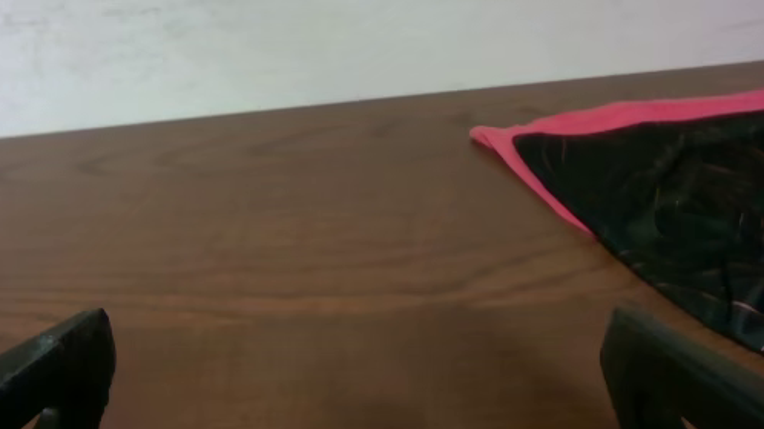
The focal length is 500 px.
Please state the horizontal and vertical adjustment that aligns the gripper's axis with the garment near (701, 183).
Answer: Move the gripper 269mm right and 100mm down.
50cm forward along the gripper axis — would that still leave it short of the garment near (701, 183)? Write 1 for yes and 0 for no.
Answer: 0
